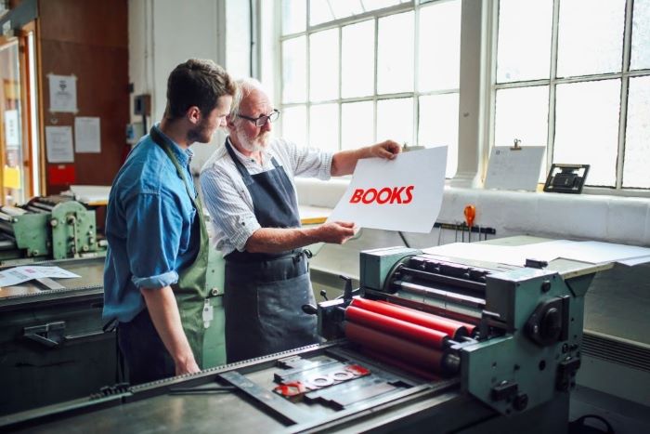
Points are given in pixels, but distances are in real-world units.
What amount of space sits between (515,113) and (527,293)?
171 centimetres

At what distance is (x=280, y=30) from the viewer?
4.32 meters

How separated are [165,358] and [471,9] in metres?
2.18

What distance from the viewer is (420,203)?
175 centimetres

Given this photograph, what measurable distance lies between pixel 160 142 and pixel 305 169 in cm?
83

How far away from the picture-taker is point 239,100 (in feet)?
6.64

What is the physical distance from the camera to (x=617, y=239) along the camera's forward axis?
230 cm

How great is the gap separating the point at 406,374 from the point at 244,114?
105cm

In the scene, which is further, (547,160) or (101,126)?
(101,126)

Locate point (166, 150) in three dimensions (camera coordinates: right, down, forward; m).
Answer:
(-0.42, -0.18, 1.60)

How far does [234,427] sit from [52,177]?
14.2ft

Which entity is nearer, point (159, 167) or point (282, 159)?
point (159, 167)

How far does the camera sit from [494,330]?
1389 mm

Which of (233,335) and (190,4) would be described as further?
(190,4)

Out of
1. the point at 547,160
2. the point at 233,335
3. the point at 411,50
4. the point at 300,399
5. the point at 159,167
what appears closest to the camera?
the point at 300,399

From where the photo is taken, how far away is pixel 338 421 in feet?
3.69

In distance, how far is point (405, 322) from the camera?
4.72ft

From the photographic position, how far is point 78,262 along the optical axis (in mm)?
2854

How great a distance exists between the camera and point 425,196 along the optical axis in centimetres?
176

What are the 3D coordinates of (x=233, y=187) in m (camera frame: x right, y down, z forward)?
(-0.30, -0.10, 2.00)

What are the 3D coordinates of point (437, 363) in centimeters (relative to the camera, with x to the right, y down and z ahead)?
(25, 33, 134)

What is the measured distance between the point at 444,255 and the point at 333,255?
197 cm

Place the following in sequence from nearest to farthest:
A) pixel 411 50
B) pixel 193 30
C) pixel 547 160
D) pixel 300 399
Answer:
pixel 300 399, pixel 547 160, pixel 411 50, pixel 193 30
